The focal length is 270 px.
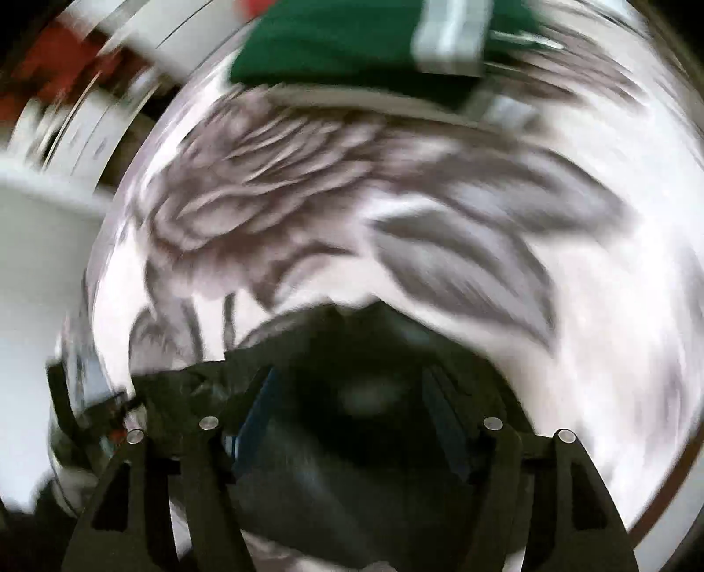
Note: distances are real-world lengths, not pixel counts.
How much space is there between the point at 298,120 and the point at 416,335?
0.319 m

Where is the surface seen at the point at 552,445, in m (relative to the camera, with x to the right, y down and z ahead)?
(0.067, 0.049, 0.060)

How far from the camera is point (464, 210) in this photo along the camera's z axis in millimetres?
237

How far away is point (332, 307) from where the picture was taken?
0.262m

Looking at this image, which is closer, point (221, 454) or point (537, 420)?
point (221, 454)

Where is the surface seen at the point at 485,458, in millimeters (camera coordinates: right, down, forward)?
(39, 47, 61)

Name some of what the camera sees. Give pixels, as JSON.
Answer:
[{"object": "jacket", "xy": [353, 395]}]

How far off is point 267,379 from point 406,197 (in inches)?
8.66

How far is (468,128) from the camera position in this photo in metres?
0.247

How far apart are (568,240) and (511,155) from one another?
0.361ft

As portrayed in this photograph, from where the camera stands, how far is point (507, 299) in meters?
0.214

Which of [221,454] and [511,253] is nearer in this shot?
[221,454]

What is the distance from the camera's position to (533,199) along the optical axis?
0.217 m

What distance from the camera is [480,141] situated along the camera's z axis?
24.1cm

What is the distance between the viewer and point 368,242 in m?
0.260

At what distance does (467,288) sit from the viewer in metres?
0.225

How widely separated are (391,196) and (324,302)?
127 mm
